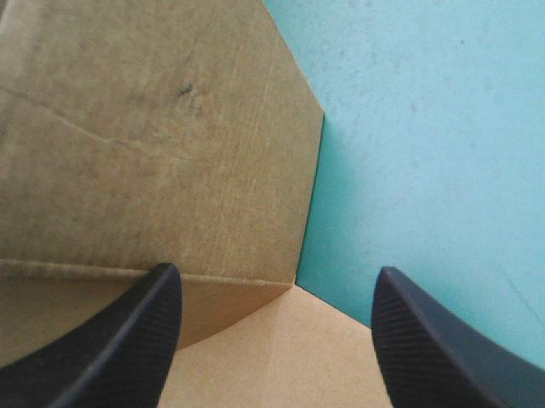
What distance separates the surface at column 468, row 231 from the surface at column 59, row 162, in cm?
18.9

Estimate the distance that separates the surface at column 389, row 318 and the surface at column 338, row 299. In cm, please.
11.9

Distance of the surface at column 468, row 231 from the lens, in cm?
20.9

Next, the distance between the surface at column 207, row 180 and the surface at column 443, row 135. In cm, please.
14.4

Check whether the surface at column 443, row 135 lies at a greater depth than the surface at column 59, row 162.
Yes.

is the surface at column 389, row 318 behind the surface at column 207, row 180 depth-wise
No.

